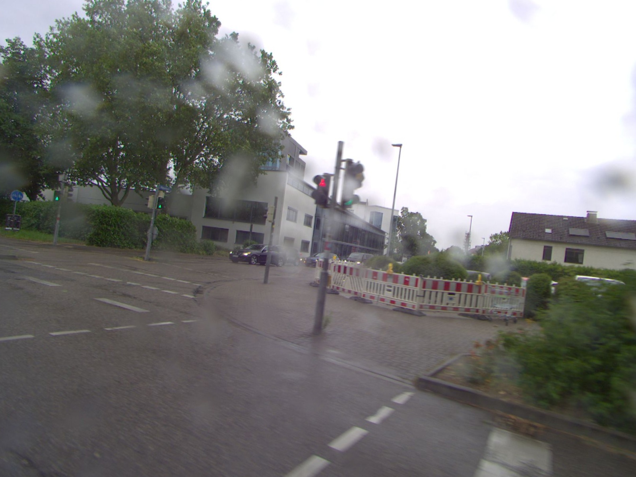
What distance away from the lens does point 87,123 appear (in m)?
28.2

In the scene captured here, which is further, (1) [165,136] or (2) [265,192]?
(2) [265,192]

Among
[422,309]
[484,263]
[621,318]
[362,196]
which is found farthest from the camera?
[484,263]

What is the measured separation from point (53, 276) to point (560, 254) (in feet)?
167

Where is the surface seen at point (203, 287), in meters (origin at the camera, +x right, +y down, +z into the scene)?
(-3.60, 1.51, 12.53)

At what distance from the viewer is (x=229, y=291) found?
476 inches

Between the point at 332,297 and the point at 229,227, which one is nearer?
the point at 332,297

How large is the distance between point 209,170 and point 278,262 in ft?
31.1

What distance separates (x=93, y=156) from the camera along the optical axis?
26.6 metres

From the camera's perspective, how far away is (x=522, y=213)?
177ft

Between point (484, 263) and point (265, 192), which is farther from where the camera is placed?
point (265, 192)

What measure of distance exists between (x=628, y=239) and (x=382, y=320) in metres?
48.9

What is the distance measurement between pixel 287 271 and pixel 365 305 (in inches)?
539

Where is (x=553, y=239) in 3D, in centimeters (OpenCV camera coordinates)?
(2864, 17, 4645)

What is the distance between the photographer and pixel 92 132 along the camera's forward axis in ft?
86.5

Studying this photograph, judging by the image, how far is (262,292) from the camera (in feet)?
41.3

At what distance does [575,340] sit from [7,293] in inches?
368

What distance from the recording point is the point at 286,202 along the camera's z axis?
44.6m

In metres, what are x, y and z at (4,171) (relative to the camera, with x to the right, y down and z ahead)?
(-25.46, -5.19, 33.42)

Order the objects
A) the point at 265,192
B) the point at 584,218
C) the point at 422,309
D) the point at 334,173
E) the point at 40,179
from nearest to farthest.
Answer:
the point at 334,173
the point at 422,309
the point at 40,179
the point at 265,192
the point at 584,218

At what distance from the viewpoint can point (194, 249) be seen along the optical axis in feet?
102

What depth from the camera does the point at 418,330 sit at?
862 cm

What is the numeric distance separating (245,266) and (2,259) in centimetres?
1297
